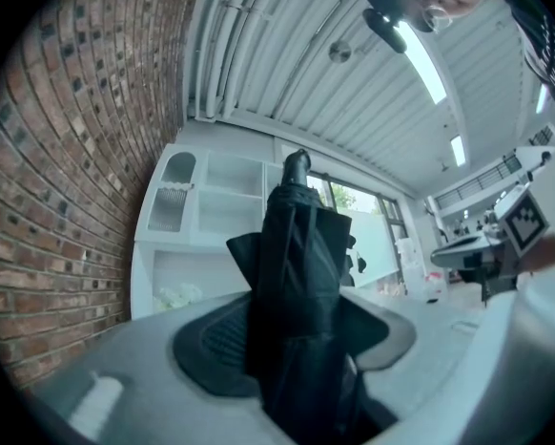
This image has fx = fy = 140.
Question: As seen in the photo, which lies farther from the camera: the surface at (313, 155) or the surface at (214, 180)?
Answer: The surface at (313, 155).

Question: What's the length of the vector from the surface at (348, 90) to the surface at (277, 128)?
Answer: 0.95 m.

Question: I'd like to know the distance between the surface at (413, 286) and the surface at (253, 103).
Answer: 3.37 m.

Question: Next: the surface at (359, 200) or the surface at (277, 128), which is closer to the camera?
Answer: The surface at (277, 128).

Question: Need depth of the surface at (413, 286) from the camera.
Answer: 1.56 m.

